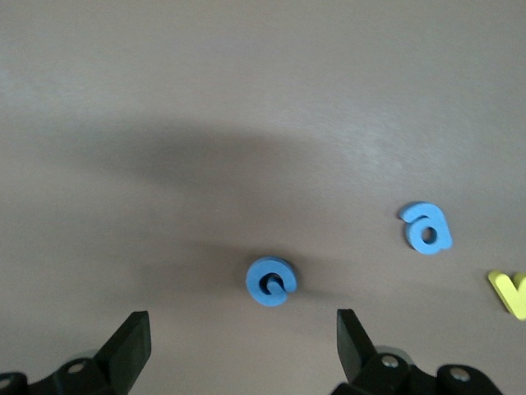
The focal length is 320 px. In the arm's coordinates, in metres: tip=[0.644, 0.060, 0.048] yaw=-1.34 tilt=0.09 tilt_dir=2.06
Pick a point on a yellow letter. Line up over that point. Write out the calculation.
Yellow letter: at (514, 295)
Going straight down, the gripper lands at: (253, 281)
Gap right in the image ≈ 0.163 m
Gap up in the image ≈ -0.007 m
Image right, in the arm's axes = (cos(yaw), sin(yaw)) = (cos(-1.34), sin(-1.34)) = (0.229, -0.973)
Image up, in the arm's axes = (-sin(yaw), cos(yaw)) = (0.973, 0.229)
Move = gap right × image right + gap up × image up = 0.163 × (0.229, -0.973) + (-0.007) × (0.973, 0.229) = (0.031, -0.160) m
New position = tip + move = (0.644, 0.060) + (0.031, -0.160) = (0.675, -0.100) m
Length of the move = √(0.031² + (-0.160)²) = 0.163 m
Lined up before moving (within 0.02 m)? 0.163 ≥ 0.02, so no
